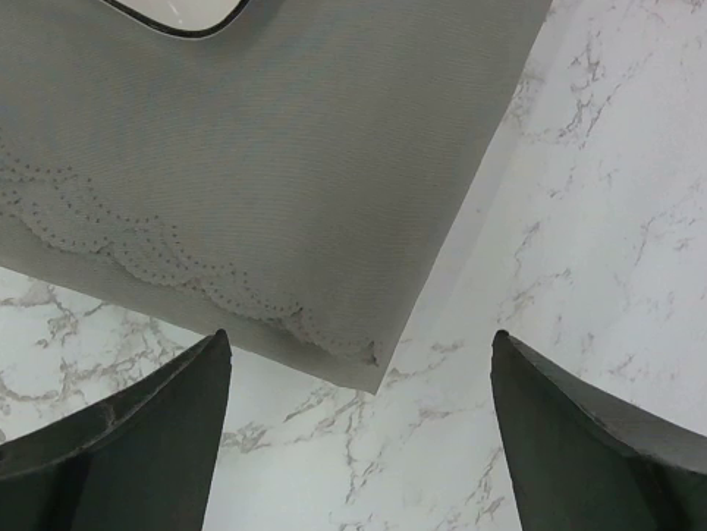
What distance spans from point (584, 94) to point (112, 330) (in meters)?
0.244

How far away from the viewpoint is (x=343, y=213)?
236 mm

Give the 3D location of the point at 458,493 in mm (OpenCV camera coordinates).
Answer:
(54, 116, 289)

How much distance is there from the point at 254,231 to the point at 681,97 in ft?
0.781

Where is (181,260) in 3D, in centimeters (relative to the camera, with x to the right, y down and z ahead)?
(-6.6, -0.2, 22.3)

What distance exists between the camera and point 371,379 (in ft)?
0.807

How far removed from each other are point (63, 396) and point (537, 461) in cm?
19.1

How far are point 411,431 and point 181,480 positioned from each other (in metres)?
0.181

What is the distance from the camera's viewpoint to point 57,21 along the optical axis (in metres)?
0.205

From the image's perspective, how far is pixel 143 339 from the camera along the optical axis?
0.766 feet

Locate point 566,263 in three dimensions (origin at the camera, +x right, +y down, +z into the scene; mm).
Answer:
(109, -1, 291)

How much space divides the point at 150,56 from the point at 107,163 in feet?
0.141

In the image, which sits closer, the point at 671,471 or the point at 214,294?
the point at 671,471

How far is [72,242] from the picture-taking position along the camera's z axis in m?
0.211

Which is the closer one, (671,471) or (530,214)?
(671,471)

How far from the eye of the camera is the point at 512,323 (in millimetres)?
286

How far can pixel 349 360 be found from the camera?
0.758ft

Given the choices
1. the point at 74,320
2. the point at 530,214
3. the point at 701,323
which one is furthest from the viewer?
the point at 701,323

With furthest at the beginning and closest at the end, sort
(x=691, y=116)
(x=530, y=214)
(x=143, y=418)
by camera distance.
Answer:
1. (x=691, y=116)
2. (x=530, y=214)
3. (x=143, y=418)

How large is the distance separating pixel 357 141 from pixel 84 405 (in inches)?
6.02

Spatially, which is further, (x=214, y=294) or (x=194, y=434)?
(x=214, y=294)

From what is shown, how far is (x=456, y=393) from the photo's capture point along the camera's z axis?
28.1cm

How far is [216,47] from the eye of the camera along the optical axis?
222mm
